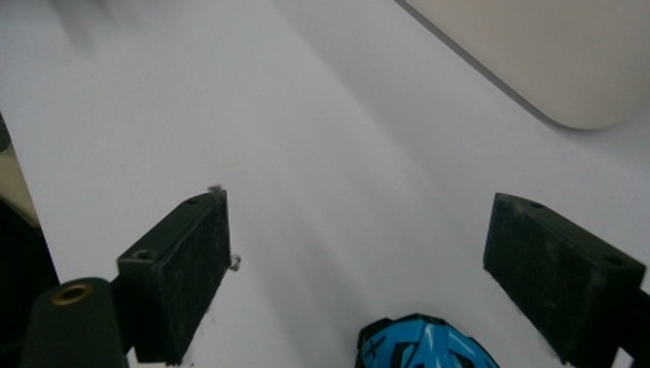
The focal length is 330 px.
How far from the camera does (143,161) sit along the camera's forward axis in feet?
0.734

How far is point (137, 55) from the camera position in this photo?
0.868 ft

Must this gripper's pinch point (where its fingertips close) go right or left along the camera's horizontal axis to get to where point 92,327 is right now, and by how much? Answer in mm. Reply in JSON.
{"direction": "left", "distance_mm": 45}

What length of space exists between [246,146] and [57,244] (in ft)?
0.422

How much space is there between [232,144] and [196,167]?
0.091 ft

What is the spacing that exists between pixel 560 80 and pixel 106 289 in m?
0.284

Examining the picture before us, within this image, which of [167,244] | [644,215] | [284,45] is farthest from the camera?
[284,45]

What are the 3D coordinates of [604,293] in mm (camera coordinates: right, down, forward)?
(53, 21, 63)

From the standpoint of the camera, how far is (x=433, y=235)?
195 mm

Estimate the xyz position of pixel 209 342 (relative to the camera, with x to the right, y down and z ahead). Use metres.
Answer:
(-0.061, 0.084, 0.176)

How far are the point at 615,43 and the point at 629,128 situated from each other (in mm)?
74

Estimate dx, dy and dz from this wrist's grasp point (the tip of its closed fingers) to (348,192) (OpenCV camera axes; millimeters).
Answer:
(6, -1, 96)

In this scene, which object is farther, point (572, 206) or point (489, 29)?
point (489, 29)

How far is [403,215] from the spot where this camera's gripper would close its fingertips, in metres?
0.097

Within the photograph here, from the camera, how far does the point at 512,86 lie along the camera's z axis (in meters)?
0.234

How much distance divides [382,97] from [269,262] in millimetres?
138

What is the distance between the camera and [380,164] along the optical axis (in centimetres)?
21.6

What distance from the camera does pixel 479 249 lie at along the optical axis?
190 millimetres

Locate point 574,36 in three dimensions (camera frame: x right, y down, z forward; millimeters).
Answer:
(189, -112, 251)

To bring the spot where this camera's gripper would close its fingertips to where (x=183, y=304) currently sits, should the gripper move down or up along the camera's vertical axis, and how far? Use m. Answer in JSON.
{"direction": "down", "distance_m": 0.019}

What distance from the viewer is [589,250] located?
6.7cm

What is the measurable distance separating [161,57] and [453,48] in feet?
0.747

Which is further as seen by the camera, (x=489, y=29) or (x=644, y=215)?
(x=489, y=29)

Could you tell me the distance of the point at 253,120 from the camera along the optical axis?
0.769 feet

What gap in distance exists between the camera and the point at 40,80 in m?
0.258

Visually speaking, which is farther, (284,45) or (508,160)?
(284,45)

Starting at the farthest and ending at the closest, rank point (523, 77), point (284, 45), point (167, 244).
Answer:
point (284, 45)
point (523, 77)
point (167, 244)
